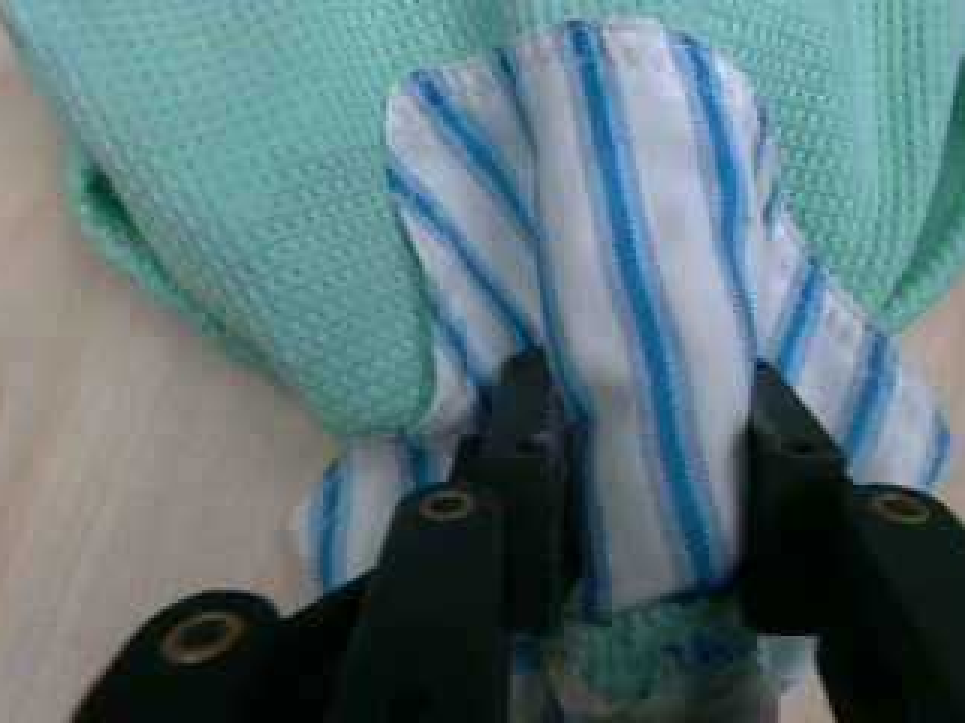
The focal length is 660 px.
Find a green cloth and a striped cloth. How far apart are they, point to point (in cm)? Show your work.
Green cloth: at (215, 97), depth: about 8.6 cm
Striped cloth: at (613, 251), depth: about 8.0 cm
Offset in the image plane: about 5.6 cm
Depth offset = 8.6 - 8.0 = 0.6 cm
Total distance = sqrt(offset in the image plane^2 + depth offset^2) = sqrt(5.6^2 + 0.6^2) = 5.6 cm
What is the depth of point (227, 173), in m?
0.09
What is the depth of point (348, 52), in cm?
9.3
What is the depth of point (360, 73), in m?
0.09
